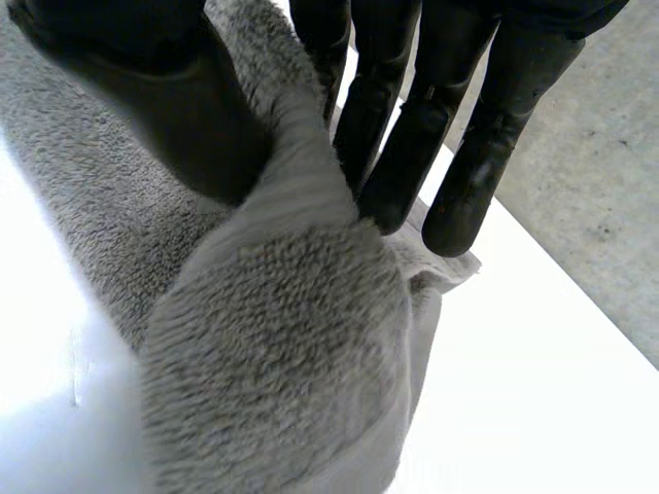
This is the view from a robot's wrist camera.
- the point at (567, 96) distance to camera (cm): 56
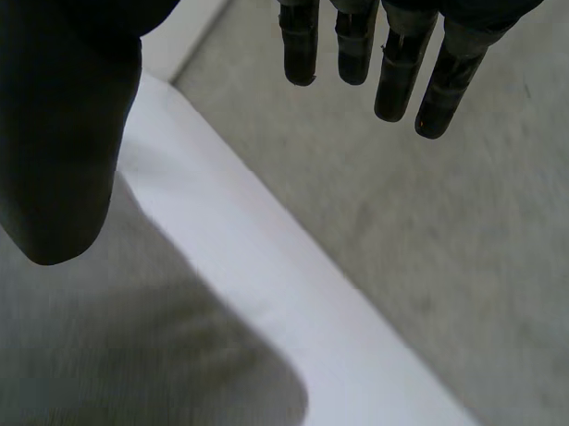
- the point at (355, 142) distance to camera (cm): 69
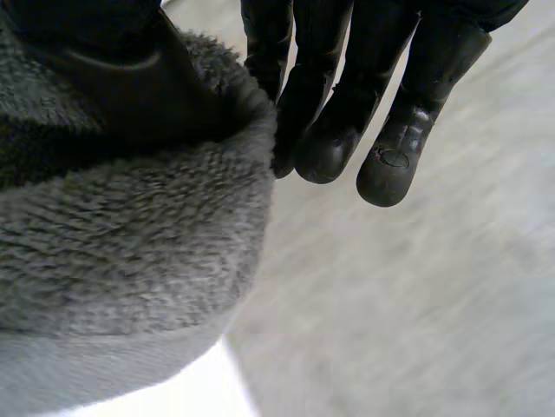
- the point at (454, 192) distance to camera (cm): 62
